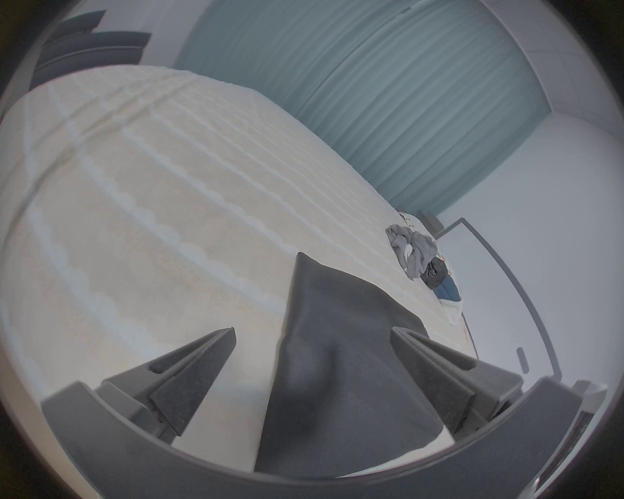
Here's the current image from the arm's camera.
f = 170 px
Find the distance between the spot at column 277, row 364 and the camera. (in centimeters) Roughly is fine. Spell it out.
eleven centimetres

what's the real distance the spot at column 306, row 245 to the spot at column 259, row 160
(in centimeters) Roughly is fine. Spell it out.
twenty centimetres

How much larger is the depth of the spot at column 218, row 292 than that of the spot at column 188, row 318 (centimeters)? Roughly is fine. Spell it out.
three centimetres

